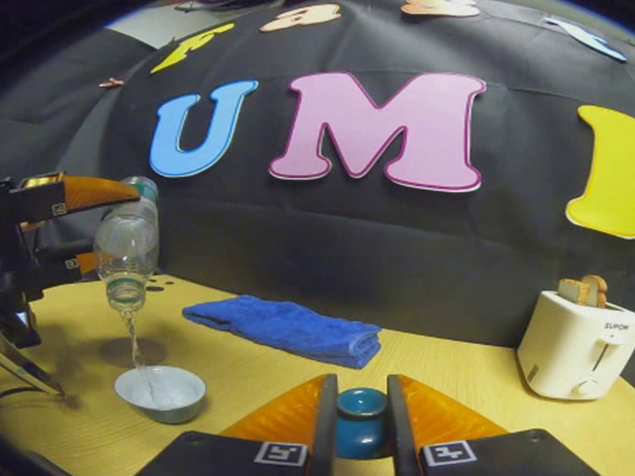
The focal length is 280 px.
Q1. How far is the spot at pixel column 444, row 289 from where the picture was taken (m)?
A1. 0.452 metres

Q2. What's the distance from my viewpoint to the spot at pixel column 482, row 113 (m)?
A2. 0.380 metres

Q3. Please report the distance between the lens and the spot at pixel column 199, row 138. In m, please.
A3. 0.603 metres

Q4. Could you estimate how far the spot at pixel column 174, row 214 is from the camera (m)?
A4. 0.678 metres

